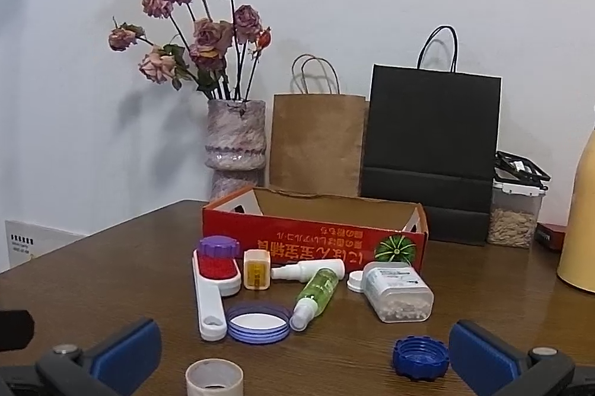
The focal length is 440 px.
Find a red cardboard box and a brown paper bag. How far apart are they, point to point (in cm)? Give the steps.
Red cardboard box: at (359, 230), depth ≈ 59.6 cm
Brown paper bag: at (317, 129), depth ≈ 88.7 cm
Difference in the image plane ≈ 20.5 cm
Depth difference = 88.7 - 59.6 = 29.1 cm
Distance = √(difference in the image plane² + depth difference²) = √(20.5² + 29.1²) = 35.6 cm
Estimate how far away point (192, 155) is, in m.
1.039
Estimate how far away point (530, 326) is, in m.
0.466
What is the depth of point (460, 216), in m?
0.800
